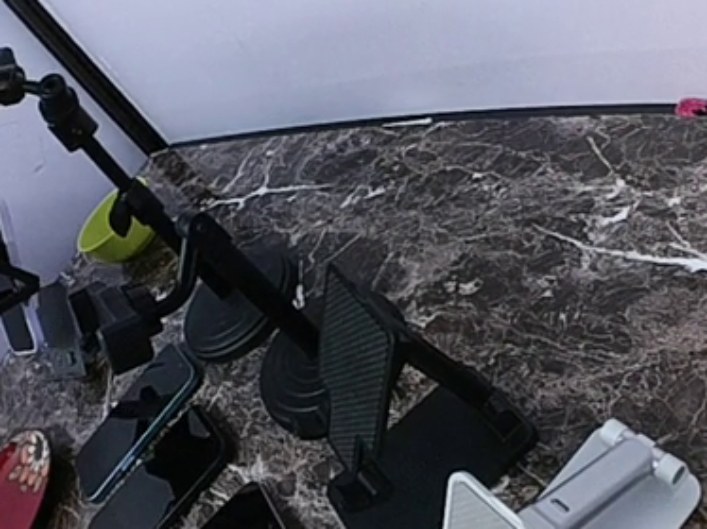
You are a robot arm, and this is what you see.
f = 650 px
What's the z-distance of the spot at (188, 341) from the camera (mm)? A rough figure will do. Reply in plain English. The spot at (188, 341) appears at a camera distance of 530 millimeters.
What's the z-distance of the spot at (290, 416) from the camera (mm)? A rough figure will do. Reply in plain English. The spot at (290, 416) appears at a camera distance of 409 millimeters.
What's the z-distance of the spot at (123, 159) from the camera (mm)? A rough figure will do. Reply in plain English. The spot at (123, 159) appears at a camera distance of 961 millimeters.
What's the z-distance of the spot at (189, 108) from the camera (mm)? A rough figure will do. Reply in plain English. The spot at (189, 108) appears at a camera distance of 857 millimeters.
What's the z-distance of the spot at (511, 51) from the camera (mm)? A rough figure will do. Reply in plain English. The spot at (511, 51) appears at a camera distance of 496 millimeters.
What's the z-distance of the spot at (152, 384) from the camera (mm)? A rough figure will do. Reply in plain English. The spot at (152, 384) appears at a camera distance of 529 millimeters.
